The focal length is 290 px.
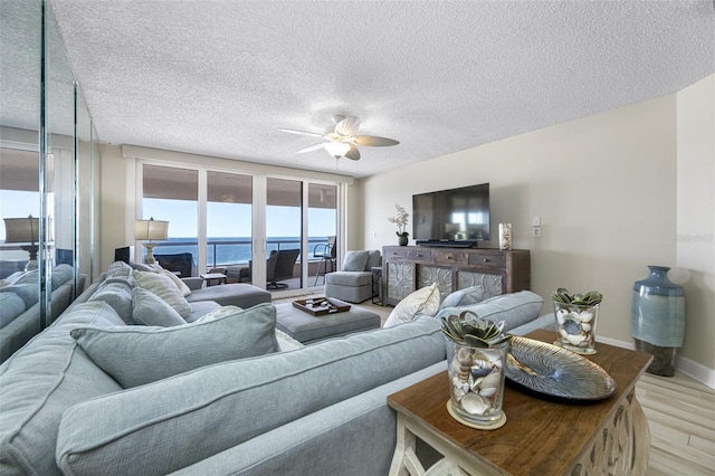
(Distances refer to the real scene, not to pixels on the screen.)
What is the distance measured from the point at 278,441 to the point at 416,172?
4.68 metres

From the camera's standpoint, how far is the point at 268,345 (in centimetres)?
94

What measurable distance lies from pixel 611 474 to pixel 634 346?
225 centimetres

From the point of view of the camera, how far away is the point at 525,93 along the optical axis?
8.07 ft

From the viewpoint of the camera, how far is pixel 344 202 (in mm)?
5953

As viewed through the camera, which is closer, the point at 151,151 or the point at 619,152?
the point at 619,152

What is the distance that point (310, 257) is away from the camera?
5.80 metres

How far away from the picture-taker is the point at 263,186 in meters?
4.99

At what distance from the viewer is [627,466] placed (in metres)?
1.13

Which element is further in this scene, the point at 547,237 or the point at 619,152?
the point at 547,237

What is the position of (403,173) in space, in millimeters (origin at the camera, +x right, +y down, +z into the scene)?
(821, -1138, 5109)

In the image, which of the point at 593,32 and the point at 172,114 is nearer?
the point at 593,32

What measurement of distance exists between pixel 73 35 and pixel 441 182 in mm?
4092

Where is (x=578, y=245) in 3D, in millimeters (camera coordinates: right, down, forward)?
(2329, 77, 3045)

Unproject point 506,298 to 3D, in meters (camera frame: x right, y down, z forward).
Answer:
(0.78, 0.32, 1.50)

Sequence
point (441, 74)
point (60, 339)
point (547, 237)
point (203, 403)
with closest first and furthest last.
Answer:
point (203, 403) → point (60, 339) → point (441, 74) → point (547, 237)

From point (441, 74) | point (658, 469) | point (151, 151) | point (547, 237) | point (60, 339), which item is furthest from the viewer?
point (151, 151)

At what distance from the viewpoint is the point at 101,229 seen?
3822 mm

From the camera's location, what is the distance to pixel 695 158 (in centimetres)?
227

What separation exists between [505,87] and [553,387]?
2.34 metres

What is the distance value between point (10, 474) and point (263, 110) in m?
2.86

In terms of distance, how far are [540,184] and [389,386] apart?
3.38m

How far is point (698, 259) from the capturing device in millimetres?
2250
